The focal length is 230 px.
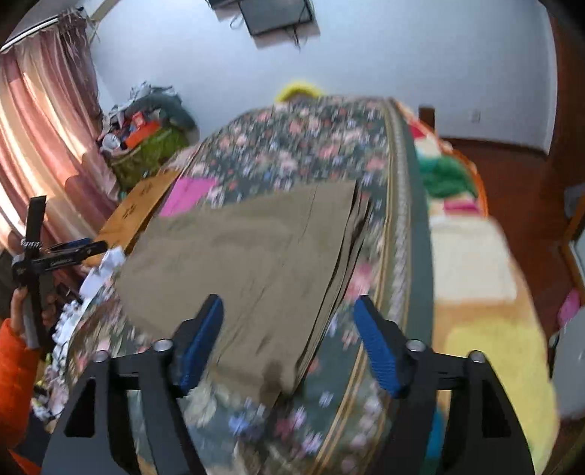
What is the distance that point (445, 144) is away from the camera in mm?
389

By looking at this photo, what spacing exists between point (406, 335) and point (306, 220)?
0.205 meters

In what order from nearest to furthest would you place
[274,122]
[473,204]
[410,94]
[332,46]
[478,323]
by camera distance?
[478,323], [473,204], [274,122], [332,46], [410,94]

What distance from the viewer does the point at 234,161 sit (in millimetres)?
707

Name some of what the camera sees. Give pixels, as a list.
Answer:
- curtain (35, 155)

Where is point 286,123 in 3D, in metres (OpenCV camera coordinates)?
(-0.020, -0.378, 0.704)

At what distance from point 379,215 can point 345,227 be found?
0.062 m

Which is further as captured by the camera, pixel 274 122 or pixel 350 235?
pixel 274 122

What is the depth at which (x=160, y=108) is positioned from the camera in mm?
1321

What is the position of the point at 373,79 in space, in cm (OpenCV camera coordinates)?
(51.0, -99.3, 115.0)

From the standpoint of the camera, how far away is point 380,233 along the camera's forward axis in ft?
0.941

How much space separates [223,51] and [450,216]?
1.650 m

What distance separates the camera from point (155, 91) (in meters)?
1.267

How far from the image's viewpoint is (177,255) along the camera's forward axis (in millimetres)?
272

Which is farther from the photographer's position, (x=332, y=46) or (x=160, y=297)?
(x=332, y=46)

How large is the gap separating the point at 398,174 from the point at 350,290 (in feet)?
0.787

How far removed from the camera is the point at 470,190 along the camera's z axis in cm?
29.4

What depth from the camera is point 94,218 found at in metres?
1.281
